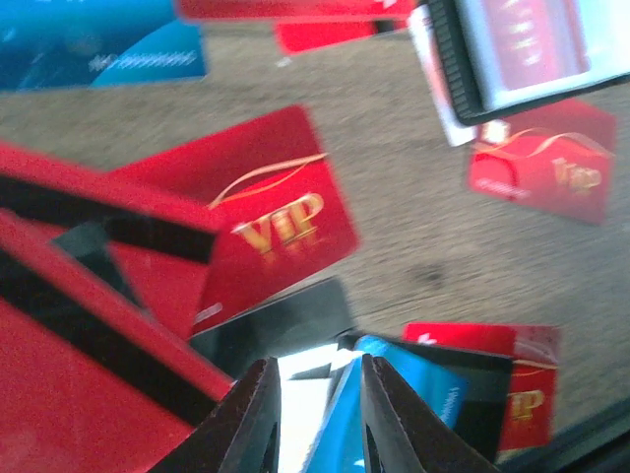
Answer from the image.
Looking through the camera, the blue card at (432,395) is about 14.7 centimetres away.
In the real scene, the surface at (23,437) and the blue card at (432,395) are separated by 13.0 centimetres, point to point.
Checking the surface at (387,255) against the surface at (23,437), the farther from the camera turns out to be the surface at (387,255).
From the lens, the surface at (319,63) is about 13.1 centimetres away.
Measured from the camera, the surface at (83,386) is 10.3 centimetres away.
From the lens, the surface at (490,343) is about 15.9 centimetres away.
